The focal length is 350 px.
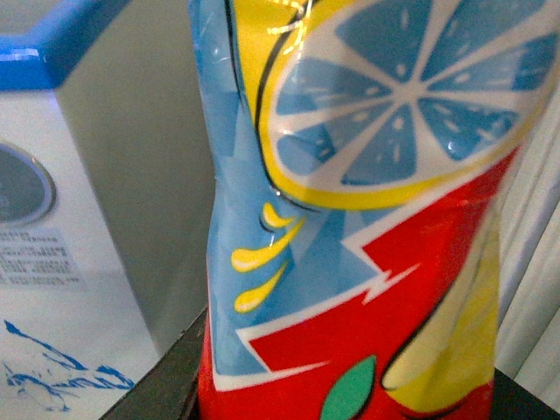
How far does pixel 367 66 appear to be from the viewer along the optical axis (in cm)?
5.5

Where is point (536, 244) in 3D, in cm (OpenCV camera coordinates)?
(24.9, 2.9, 33.5)

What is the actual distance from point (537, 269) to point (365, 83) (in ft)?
1.221

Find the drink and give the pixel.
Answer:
(350,227)

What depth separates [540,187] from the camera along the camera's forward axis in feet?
1.060

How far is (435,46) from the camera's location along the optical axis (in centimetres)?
5.5

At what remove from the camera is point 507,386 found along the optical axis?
6.9 centimetres

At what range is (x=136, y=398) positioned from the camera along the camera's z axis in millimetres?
64

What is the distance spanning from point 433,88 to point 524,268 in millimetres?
373

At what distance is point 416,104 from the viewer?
0.058 meters

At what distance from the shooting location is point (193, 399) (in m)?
0.065

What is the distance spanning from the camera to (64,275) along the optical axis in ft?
0.816

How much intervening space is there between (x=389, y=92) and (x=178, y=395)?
0.066 metres

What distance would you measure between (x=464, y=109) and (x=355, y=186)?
2.2 cm

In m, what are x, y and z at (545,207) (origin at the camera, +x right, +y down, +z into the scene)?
(0.249, -0.006, 0.324)
